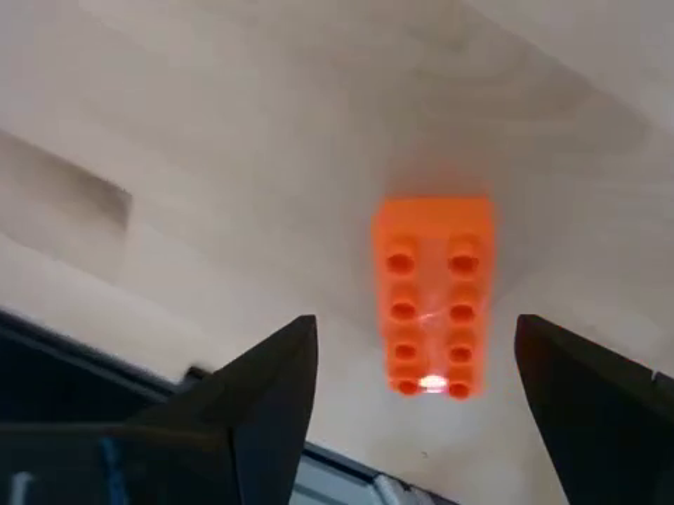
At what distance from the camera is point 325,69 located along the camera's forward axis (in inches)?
4.82

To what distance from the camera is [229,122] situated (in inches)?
5.48

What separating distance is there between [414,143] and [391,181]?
0.01m

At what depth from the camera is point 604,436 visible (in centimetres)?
6.8

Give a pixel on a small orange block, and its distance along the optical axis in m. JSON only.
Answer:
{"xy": [433, 303], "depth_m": 0.134}

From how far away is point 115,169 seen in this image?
0.528 ft

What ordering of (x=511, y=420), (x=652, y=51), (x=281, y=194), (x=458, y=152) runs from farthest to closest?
(x=511, y=420), (x=281, y=194), (x=458, y=152), (x=652, y=51)

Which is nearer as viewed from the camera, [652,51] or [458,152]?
[652,51]

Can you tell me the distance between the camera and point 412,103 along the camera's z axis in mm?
122

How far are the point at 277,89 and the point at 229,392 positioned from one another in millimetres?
90

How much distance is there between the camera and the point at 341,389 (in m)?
0.20

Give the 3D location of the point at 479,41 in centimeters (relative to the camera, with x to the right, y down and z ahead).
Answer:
(3.5, -5.2, 10.8)

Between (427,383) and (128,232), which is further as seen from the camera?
(128,232)

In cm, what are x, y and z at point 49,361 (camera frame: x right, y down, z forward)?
(-14.2, 5.4, 23.6)

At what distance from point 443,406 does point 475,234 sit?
0.11 m

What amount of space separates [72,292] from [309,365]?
158mm

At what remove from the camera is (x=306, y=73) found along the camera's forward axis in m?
0.12

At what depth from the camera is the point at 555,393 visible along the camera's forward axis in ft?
0.27
